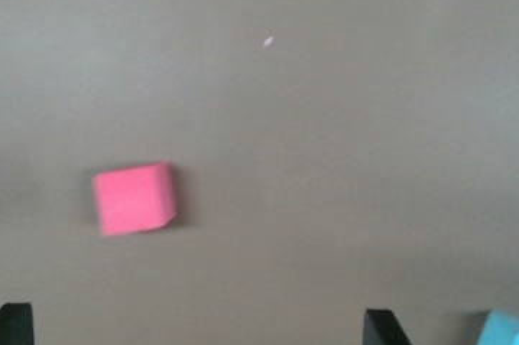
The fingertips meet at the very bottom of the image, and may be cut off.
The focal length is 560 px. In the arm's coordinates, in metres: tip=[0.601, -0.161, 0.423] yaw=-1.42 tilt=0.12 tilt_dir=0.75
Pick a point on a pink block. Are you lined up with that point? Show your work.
Pink block: at (135, 198)
Going straight down, the gripper lands at: (253, 189)
Gap right in the image ≈ -0.111 m
Gap up in the image ≈ 0.000 m
Image right, in the arm's axes = (cos(yaw), sin(yaw)) = (cos(-1.42), sin(-1.42)) = (0.150, -0.989)
Image up, in the arm's axes = (-sin(yaw), cos(yaw)) = (0.989, 0.150)
Move = gap right * image right + gap up * image up = -0.111 * (0.150, -0.989) + 0.000 * (0.989, 0.150) = (-0.017, 0.110) m
Target = tip + move = (0.601, -0.161) + (-0.017, 0.110) = (0.584, -0.051) m
Distance to move = sqrt((-0.017)^2 + 0.110^2) = 0.111 m
Lined up (within 0.02 m)? 0.111 >= 0.02, so no
